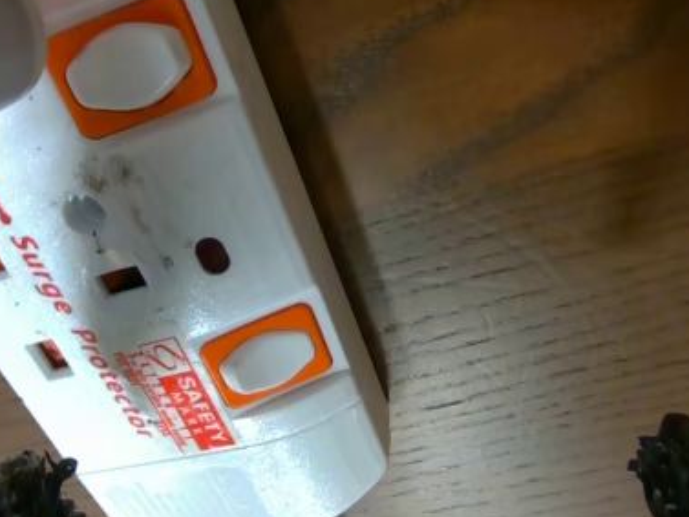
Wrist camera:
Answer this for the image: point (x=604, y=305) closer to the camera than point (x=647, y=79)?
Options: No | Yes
No
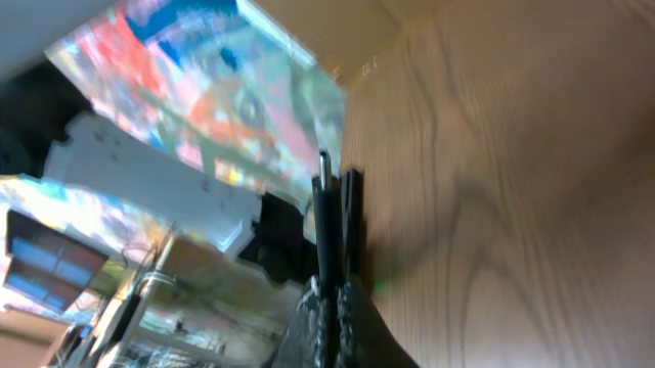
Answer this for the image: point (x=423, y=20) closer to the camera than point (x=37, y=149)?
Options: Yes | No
No
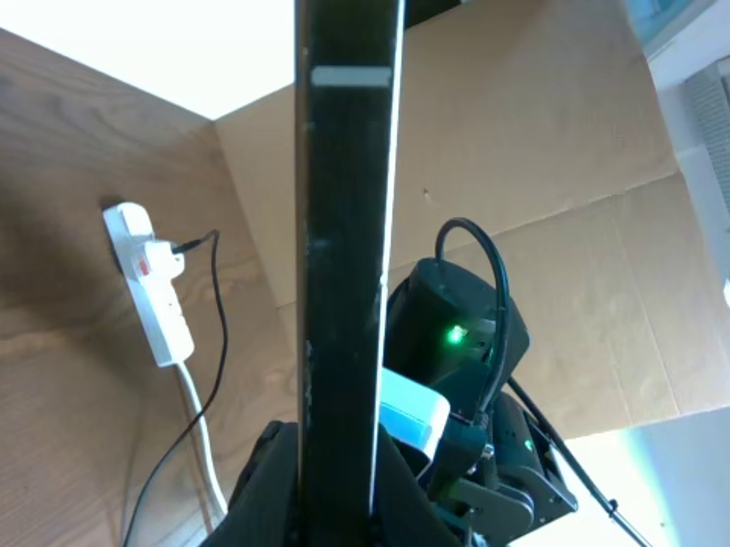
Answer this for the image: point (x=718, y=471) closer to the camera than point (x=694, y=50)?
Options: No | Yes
No
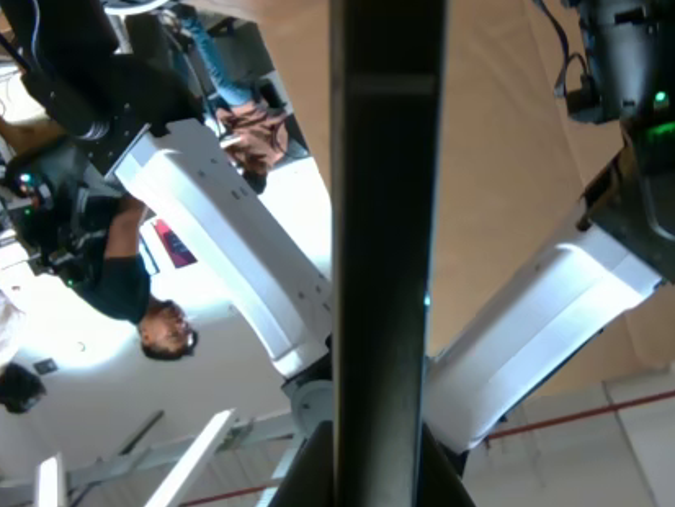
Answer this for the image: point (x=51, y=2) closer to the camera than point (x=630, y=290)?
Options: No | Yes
No
